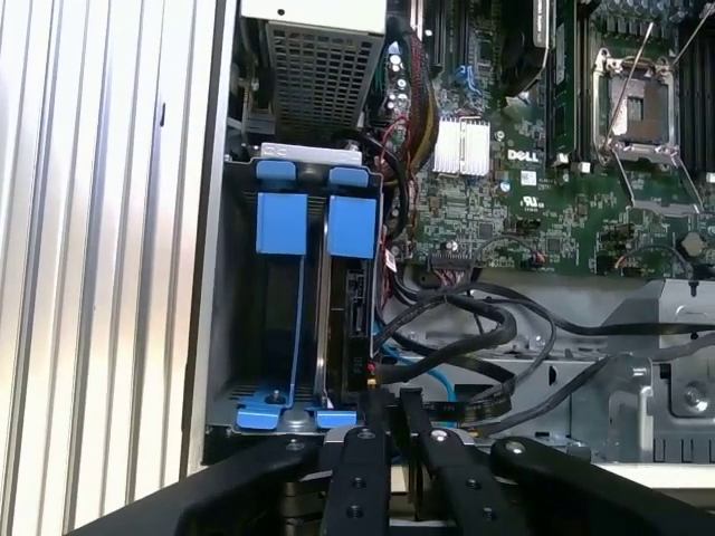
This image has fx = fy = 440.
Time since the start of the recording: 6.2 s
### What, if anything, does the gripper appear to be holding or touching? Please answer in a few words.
Possibly a black cable

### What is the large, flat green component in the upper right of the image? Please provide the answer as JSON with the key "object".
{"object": "motherboard"}

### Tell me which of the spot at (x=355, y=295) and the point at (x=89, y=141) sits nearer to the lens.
the spot at (x=355, y=295)

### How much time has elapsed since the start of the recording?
The elapsed time since the start of the recording is 6.2 seconds.

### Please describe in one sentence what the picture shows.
The picture shows a black robotic gripper over the interior of an open computer, with a circuit board, cables, a metal box and a bay with blue plastic parts, beside a ridged metallic surface.

